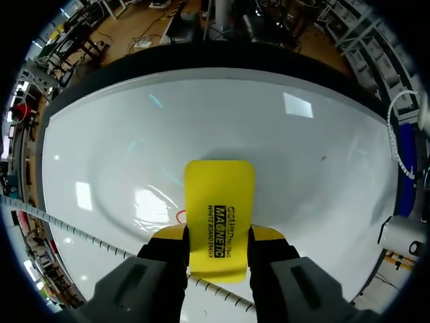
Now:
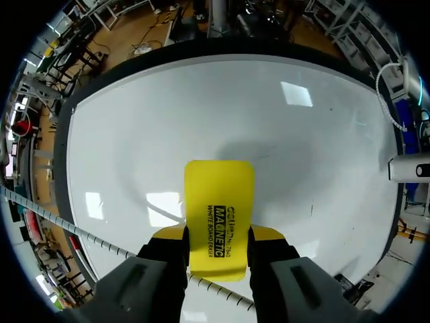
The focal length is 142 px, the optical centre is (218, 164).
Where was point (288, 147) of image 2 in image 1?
hidden
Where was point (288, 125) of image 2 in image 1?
hidden
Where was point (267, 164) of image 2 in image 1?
hidden
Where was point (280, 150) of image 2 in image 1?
hidden
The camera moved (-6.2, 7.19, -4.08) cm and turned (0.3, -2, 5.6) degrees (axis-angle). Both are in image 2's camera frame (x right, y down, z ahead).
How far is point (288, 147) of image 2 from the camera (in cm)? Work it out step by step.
In image 1: hidden, so can't triangulate
Depth by eye ≈ 16.3 cm
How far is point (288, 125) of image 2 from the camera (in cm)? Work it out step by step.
In image 1: hidden, so can't triangulate
Depth by eye ≈ 16.3 cm
